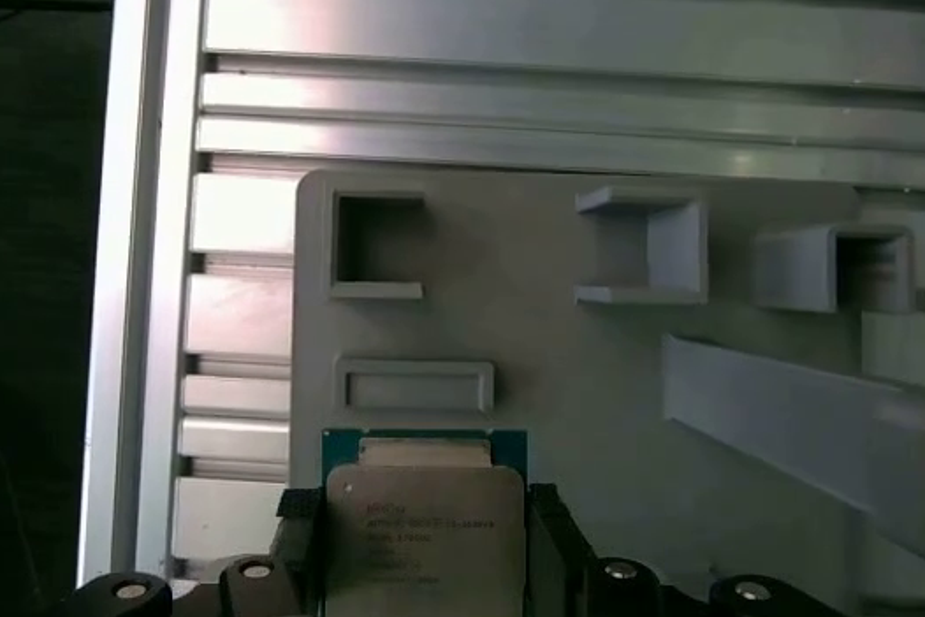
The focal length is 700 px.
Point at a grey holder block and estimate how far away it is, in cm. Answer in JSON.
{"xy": [827, 266], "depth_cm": 22.7}
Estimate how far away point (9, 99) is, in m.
1.140
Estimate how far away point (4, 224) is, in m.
1.131
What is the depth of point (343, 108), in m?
0.278
